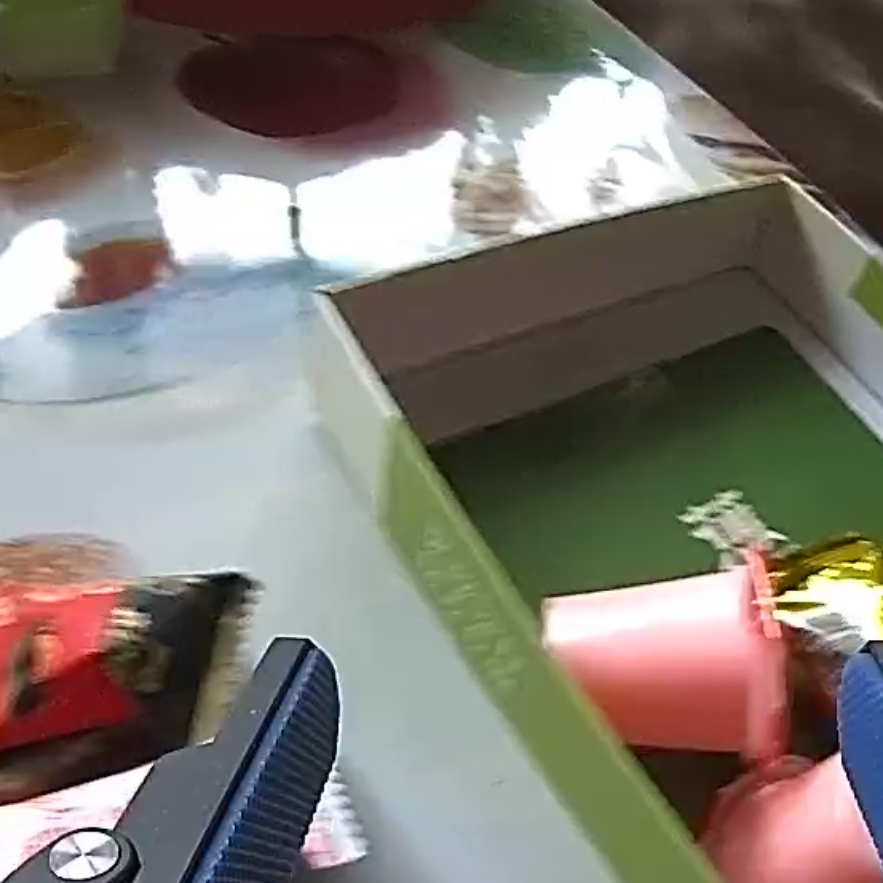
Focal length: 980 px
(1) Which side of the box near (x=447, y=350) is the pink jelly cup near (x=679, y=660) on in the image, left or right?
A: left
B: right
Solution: B
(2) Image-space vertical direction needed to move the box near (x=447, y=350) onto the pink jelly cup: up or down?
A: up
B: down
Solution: B
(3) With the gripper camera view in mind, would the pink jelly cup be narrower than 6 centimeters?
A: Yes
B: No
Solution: A
